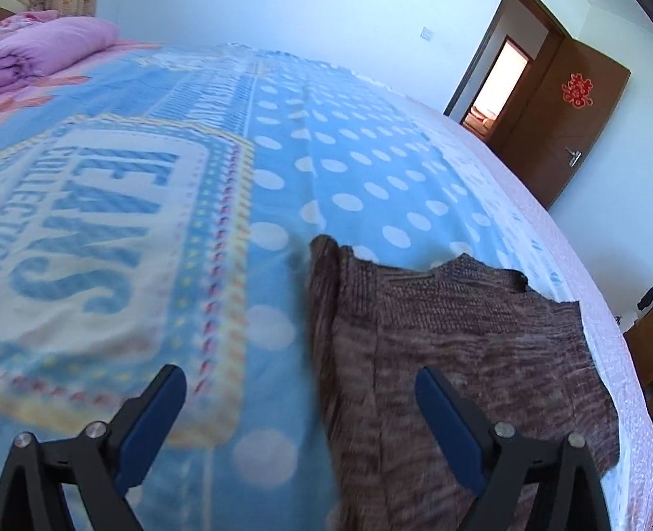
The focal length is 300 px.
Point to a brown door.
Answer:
(566, 116)

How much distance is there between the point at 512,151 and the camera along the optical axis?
7.196 feet

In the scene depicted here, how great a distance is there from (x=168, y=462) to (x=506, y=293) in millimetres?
325

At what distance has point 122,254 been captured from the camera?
150 mm

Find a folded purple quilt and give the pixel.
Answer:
(17, 62)

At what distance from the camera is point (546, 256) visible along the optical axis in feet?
1.477

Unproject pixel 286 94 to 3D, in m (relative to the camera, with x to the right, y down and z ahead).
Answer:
(-0.065, -0.308, 0.461)

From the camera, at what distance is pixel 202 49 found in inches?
25.48

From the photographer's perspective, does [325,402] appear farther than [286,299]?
No

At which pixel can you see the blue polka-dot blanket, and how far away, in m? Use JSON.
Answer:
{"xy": [354, 159], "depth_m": 0.361}

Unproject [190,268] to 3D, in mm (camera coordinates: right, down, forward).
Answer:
(-81, 1, 164)

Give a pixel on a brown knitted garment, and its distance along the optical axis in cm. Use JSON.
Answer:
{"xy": [450, 342], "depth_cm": 20.2}

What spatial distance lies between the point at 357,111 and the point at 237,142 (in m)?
0.354

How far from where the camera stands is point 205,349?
137 mm

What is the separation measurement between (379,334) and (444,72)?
2.358 metres

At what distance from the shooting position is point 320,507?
103mm

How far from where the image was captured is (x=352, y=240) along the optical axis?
24.6 cm

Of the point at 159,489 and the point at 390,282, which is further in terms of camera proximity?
the point at 390,282

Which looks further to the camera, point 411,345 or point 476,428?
point 411,345

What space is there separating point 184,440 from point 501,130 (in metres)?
3.155

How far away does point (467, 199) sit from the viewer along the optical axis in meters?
0.418
